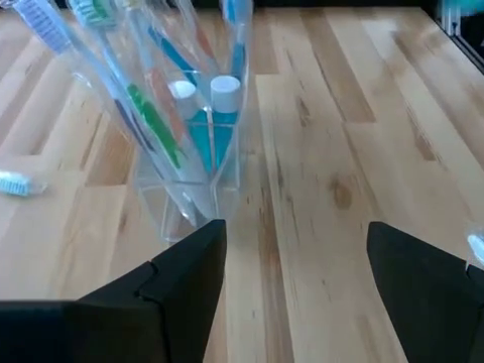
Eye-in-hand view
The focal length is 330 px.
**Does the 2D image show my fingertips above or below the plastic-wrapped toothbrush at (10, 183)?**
The fingertips appear below the plastic-wrapped toothbrush at (10, 183) in the 2D image.

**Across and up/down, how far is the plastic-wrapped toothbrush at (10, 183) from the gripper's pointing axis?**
Move 23.7 cm to the left and 4.0 cm down.

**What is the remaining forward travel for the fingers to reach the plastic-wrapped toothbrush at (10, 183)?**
I'd say 16.8 cm.

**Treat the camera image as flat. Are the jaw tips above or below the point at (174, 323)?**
In the camera image, the jaw tips are above the point at (174, 323).

